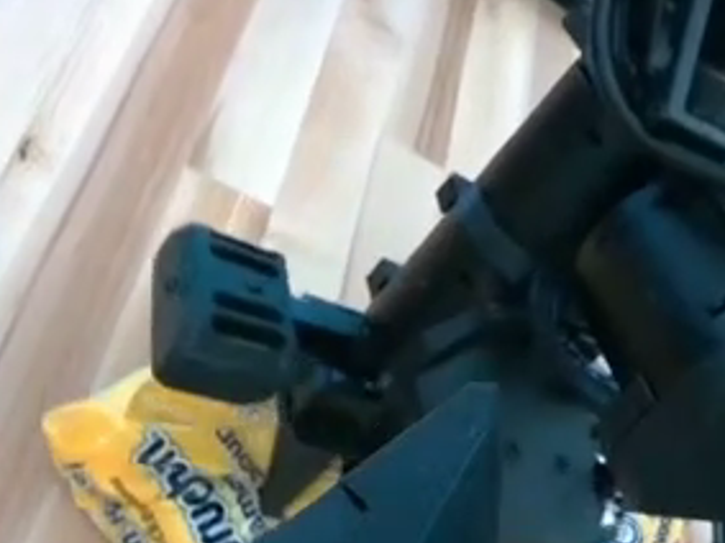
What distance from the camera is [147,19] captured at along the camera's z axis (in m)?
0.44

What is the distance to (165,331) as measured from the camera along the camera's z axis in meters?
0.25

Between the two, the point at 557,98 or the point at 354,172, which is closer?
the point at 557,98

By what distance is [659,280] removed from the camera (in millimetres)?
184

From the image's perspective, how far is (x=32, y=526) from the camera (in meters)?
0.32

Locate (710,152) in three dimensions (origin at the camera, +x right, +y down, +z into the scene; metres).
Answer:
(0.085, -0.029, 0.191)

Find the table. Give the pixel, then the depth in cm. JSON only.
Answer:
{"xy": [55, 116], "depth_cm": 39.1}

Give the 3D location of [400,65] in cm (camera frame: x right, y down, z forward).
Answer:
(2.6, -12.8, 52.2)

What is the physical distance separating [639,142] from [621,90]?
0.53 inches

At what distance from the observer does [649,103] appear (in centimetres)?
19.0

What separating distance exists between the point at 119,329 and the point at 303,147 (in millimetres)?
143

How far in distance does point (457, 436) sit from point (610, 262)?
0.407 ft

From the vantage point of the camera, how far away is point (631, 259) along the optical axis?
0.19 meters

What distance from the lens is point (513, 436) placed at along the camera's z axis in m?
0.23

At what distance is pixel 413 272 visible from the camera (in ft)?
0.88

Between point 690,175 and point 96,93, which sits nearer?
point 690,175

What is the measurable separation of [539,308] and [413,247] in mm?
237

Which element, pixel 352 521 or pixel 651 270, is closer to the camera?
pixel 352 521
